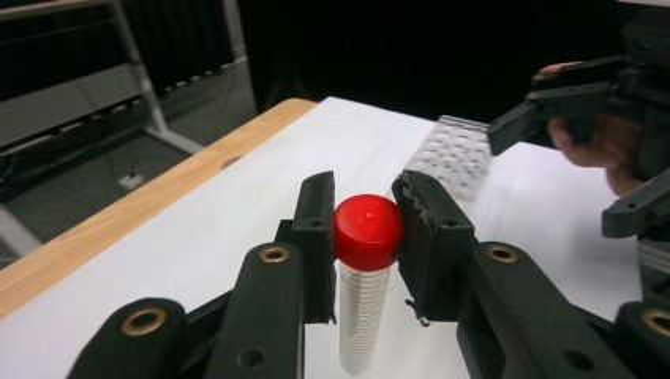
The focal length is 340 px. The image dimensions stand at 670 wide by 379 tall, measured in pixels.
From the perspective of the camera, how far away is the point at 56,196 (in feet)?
4.700

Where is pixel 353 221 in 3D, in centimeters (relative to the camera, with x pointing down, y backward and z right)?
(0.8, -9.1, 0.5)

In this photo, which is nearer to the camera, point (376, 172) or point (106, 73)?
point (376, 172)

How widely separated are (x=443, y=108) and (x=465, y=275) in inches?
42.35

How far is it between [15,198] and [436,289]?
1932mm

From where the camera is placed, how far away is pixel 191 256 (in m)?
0.370

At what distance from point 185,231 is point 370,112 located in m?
0.379

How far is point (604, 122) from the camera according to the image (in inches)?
9.46

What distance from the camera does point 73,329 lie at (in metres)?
0.306

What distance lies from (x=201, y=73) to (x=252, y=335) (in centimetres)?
263.8

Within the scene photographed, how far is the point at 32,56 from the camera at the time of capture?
1.486m

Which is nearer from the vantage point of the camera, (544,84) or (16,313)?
(544,84)

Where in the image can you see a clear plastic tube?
(365, 231)

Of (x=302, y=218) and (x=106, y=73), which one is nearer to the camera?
(x=302, y=218)

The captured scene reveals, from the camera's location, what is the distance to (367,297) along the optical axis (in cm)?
10.5

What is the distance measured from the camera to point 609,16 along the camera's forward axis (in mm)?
725

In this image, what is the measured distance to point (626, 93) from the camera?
8.64 inches

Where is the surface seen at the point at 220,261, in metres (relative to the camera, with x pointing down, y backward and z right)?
(0.076, -0.364, -0.122)
